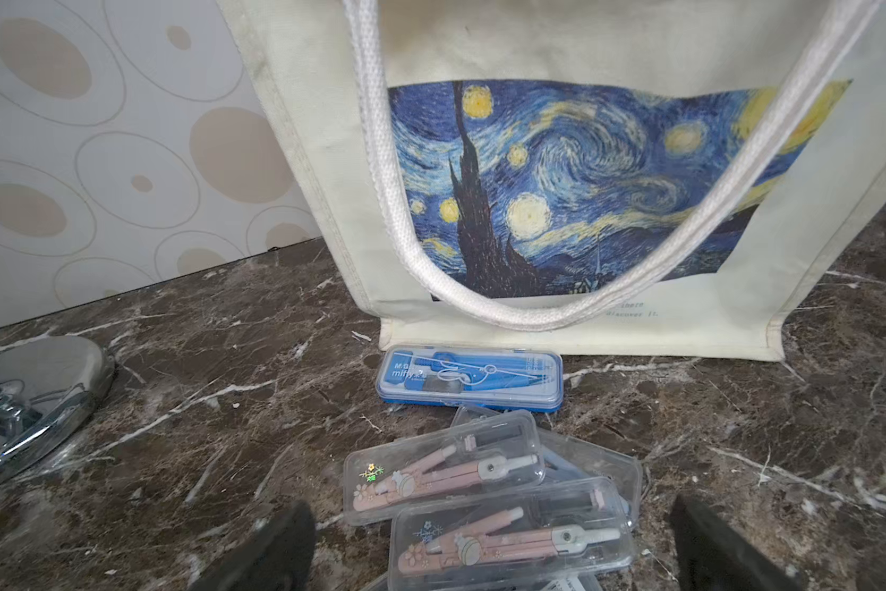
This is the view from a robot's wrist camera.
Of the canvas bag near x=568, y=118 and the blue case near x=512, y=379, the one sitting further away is the blue case.
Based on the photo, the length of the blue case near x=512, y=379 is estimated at 15.5 cm.
